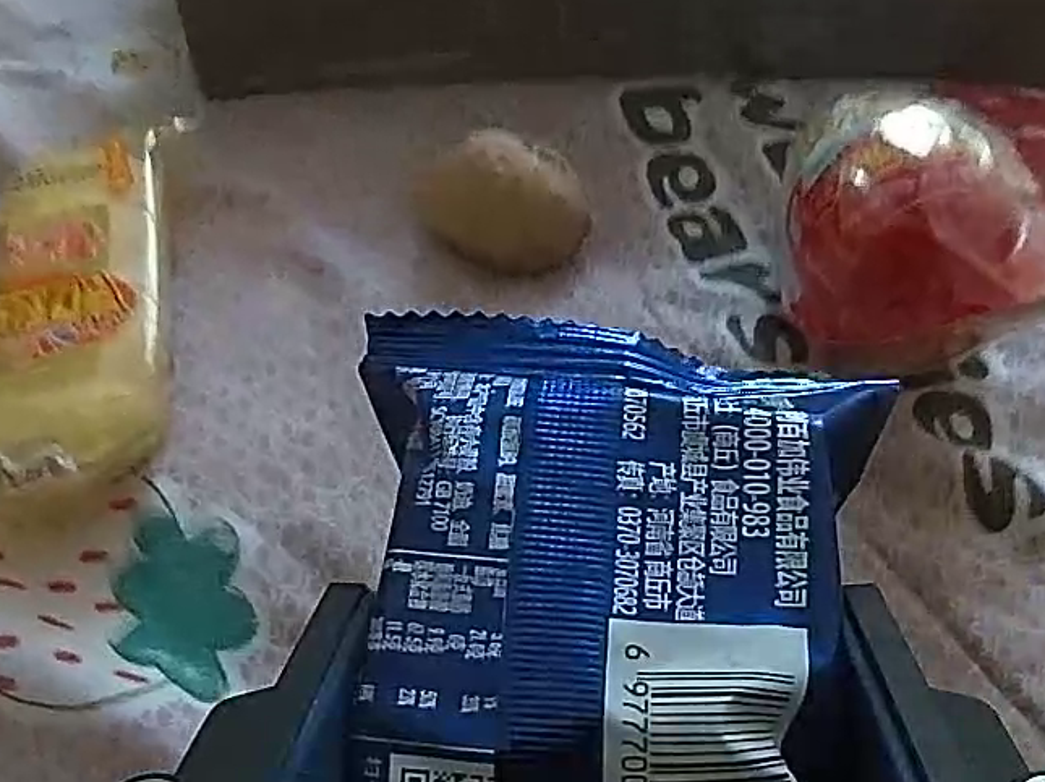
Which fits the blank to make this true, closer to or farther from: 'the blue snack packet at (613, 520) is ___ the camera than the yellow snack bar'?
Closer to

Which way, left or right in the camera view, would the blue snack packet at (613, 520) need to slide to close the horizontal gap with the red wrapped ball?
Right

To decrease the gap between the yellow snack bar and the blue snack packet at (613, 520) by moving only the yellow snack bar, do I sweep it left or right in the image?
Right

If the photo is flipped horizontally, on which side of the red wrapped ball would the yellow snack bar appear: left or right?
Right

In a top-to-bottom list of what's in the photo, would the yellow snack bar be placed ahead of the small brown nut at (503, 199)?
No

